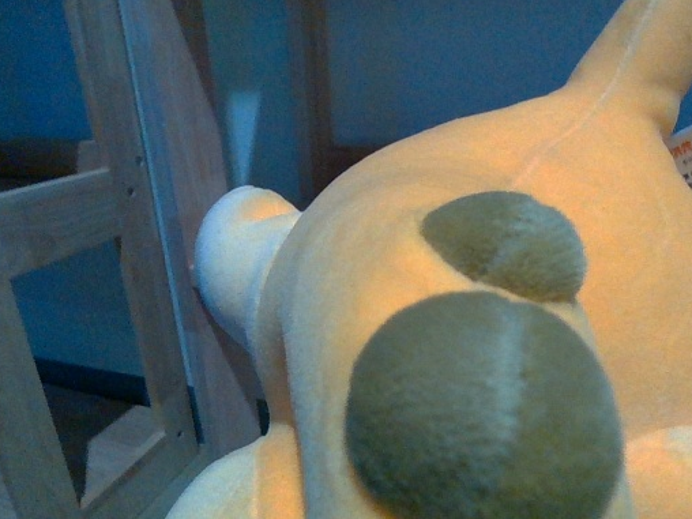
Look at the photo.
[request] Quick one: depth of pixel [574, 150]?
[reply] 4.6 inches.
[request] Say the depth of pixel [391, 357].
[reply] 2.4 inches.
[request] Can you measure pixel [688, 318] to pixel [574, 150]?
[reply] 1.7 inches.
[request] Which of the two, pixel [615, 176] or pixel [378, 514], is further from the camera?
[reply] Pixel [615, 176].
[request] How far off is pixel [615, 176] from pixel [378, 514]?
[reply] 3.6 inches.
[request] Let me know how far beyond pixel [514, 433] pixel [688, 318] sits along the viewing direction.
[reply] 2.2 inches.
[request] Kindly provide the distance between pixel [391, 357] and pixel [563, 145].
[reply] 3.1 inches.
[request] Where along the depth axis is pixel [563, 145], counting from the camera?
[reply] 4.6 inches.
